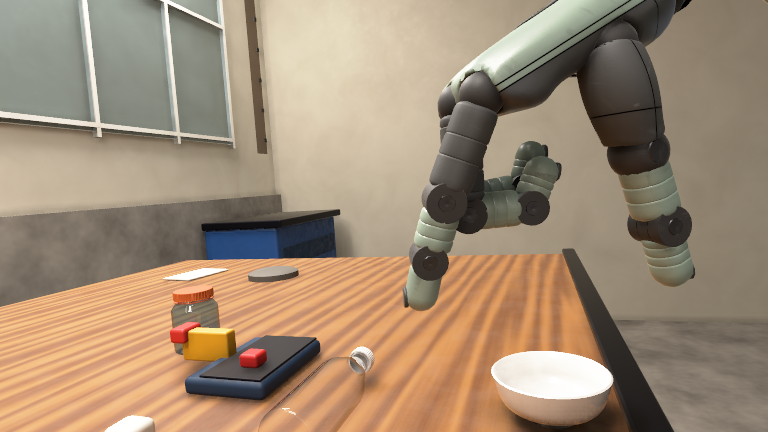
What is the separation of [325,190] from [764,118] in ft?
10.13

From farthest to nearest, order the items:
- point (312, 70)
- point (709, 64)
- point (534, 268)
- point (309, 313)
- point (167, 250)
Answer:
point (312, 70), point (709, 64), point (167, 250), point (534, 268), point (309, 313)

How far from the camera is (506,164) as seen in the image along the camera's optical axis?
11.230ft

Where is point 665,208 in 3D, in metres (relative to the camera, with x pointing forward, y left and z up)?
(0.234, -0.143, 0.004)

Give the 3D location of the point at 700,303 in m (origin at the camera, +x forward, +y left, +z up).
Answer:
(3.115, -2.138, -0.591)

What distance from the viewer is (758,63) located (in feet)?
9.52

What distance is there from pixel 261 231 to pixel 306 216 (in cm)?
36.5

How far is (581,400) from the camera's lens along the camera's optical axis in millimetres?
462

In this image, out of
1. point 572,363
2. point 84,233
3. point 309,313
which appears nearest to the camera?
point 572,363

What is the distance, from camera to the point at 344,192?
3840 mm

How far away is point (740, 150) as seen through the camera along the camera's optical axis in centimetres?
297.1

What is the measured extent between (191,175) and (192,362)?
251.9cm

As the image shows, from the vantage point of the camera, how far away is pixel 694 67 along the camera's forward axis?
9.871ft

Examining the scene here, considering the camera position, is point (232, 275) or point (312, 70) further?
point (312, 70)

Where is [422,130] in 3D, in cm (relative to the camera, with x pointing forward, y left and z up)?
(359.4, -30.0, 66.6)

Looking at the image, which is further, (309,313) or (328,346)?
(309,313)

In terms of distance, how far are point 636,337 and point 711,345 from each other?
0.39m

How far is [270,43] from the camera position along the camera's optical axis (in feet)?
12.89

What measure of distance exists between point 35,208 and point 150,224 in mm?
612

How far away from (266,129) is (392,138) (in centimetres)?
111.2

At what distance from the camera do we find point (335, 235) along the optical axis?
3899 millimetres

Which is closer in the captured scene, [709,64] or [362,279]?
[362,279]

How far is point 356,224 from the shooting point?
383.2 centimetres
